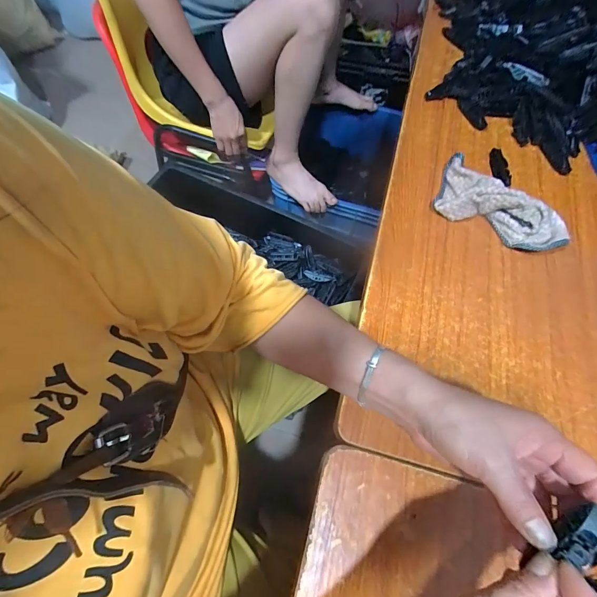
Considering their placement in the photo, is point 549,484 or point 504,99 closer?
point 549,484

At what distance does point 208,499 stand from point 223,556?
80 mm

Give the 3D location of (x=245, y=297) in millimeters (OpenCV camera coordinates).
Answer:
(-49, -1, 303)

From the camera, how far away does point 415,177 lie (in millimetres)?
507

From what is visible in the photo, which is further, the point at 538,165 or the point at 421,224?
the point at 538,165

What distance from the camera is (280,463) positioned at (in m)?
0.849

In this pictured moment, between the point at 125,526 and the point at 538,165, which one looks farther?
the point at 538,165

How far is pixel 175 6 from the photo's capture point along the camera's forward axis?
1.922 ft

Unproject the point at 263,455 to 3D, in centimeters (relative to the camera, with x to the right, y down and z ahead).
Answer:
(-9.1, 40.9, 86.3)

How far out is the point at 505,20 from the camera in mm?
649

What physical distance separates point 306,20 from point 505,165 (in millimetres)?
421

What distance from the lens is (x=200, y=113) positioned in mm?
774

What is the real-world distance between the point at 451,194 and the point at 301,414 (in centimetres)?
66.2

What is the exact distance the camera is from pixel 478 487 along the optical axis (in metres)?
0.326

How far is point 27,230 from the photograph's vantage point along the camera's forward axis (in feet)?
0.494

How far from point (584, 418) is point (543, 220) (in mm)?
251

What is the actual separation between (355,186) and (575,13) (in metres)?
0.592

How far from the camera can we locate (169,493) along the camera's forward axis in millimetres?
262

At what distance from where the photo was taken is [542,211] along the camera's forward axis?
1.447ft

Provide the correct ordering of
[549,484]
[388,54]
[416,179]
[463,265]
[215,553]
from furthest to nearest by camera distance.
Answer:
[388,54] > [416,179] > [463,265] > [215,553] > [549,484]

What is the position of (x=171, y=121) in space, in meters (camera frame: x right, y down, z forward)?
(-0.311, -0.435, 0.812)

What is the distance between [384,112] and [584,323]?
858mm

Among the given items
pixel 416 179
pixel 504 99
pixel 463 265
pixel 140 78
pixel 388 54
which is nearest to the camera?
pixel 463 265
